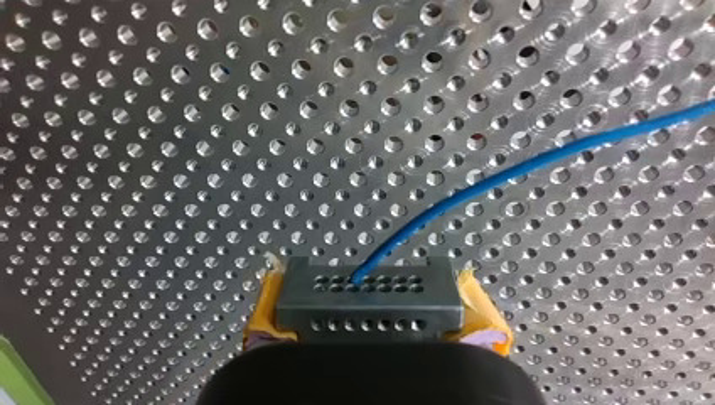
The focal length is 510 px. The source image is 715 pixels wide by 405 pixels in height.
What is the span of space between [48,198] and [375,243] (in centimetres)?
20.2

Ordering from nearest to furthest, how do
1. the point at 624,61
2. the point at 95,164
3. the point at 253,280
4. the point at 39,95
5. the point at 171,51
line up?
1. the point at 624,61
2. the point at 171,51
3. the point at 39,95
4. the point at 95,164
5. the point at 253,280

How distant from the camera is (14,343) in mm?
407

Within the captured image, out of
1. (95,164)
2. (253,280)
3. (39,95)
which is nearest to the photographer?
(39,95)

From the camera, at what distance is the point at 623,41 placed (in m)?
0.21

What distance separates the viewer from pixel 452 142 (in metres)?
0.25

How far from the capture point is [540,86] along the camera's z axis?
0.23 metres

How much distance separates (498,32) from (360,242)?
0.14 m

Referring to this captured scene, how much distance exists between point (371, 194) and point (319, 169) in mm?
31

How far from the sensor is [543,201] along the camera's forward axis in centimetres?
26.1

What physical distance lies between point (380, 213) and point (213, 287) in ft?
0.43

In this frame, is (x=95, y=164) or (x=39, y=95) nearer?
(x=39, y=95)

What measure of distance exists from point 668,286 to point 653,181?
0.238 ft

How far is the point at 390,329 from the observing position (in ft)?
0.36

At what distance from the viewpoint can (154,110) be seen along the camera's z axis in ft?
0.86

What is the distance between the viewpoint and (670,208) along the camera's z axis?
0.25 meters

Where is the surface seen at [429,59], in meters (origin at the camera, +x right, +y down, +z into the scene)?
(0.031, -0.070, 0.228)

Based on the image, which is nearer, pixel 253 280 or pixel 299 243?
pixel 299 243

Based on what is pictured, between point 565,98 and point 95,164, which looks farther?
point 95,164

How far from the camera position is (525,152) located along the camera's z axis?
0.810ft

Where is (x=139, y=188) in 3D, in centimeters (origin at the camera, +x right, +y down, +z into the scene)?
(-12.7, -1.6, 29.3)

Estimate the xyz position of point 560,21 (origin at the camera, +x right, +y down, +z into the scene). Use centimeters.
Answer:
(8.2, -8.0, 20.9)

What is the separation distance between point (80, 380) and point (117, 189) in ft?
0.72
